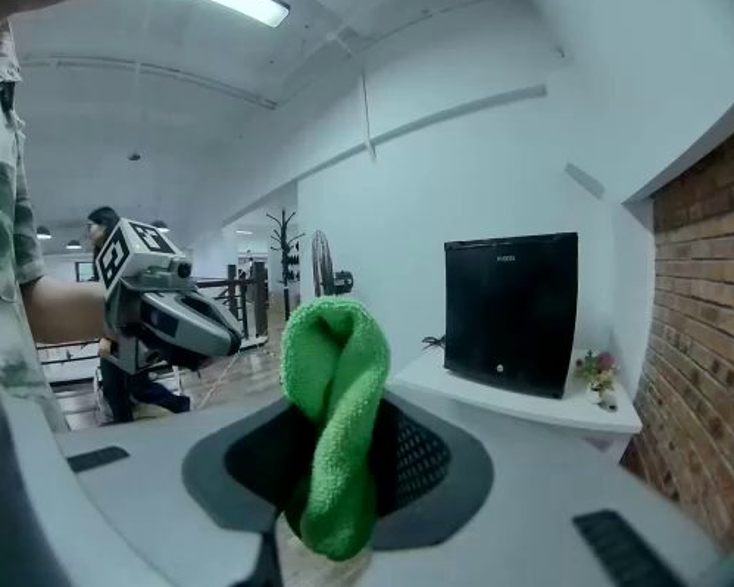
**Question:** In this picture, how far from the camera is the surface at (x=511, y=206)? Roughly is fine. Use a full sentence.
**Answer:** The range from the camera to the surface at (x=511, y=206) is 1.1 meters.

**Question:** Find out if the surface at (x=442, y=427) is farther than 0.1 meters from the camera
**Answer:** nope

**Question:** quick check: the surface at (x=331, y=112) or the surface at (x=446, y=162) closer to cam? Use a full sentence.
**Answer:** The surface at (x=331, y=112) and the surface at (x=446, y=162) differ in depth, and the closer of them is the surface at (x=446, y=162).

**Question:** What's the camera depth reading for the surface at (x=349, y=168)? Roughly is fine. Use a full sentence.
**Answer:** The surface at (x=349, y=168) has a depth from the camera of 1.8 meters.

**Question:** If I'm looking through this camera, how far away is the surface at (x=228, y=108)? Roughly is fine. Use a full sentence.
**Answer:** The estimated depth of the surface at (x=228, y=108) from the camera is 2.3 meters.

